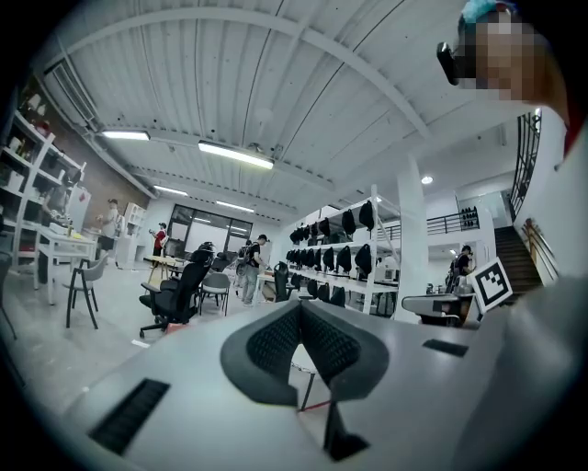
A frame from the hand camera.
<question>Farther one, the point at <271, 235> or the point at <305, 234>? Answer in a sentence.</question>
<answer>When the point at <271, 235> and the point at <305, 234> are compared by camera distance, the farther is the point at <271, 235>.</answer>
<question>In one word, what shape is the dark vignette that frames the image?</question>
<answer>Circular</answer>
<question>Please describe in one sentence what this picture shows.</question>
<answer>A wide-angle view from a gripper shows a large white workshop or office space with chairs, tables, shelves holding dark items, a staircase and several people.</answer>
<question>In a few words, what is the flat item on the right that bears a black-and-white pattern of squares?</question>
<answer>A square fiducial marker</answer>
